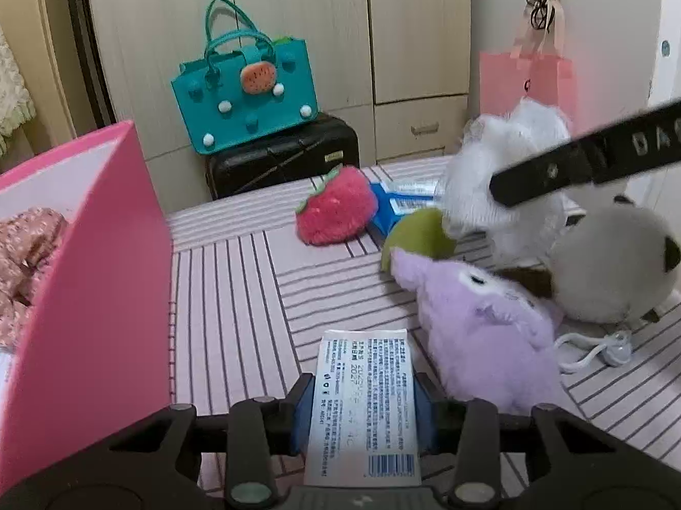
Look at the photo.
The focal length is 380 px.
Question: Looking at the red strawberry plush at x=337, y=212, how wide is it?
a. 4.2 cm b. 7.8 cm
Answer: a

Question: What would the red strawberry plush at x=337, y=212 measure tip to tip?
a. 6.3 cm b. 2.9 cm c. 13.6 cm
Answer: a

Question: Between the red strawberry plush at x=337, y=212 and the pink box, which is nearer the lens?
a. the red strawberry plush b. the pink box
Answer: b

